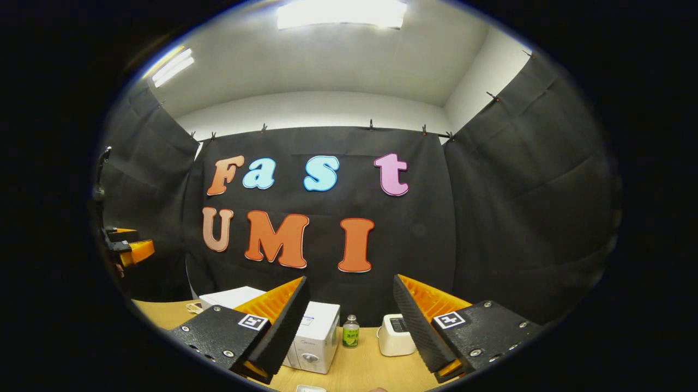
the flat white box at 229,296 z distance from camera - 16 inches
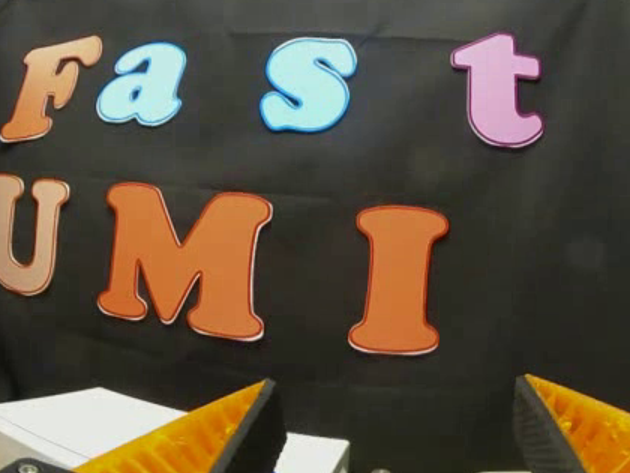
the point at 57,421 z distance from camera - 20 inches
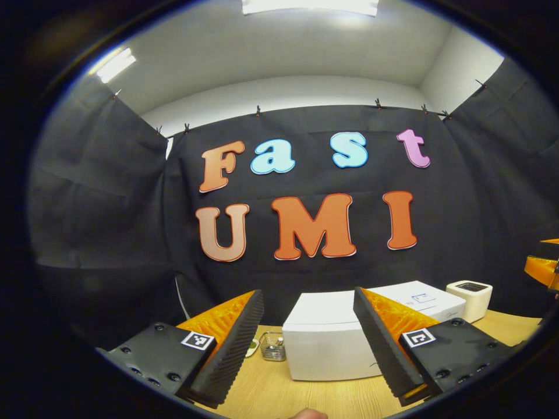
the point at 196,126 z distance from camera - 49 inches
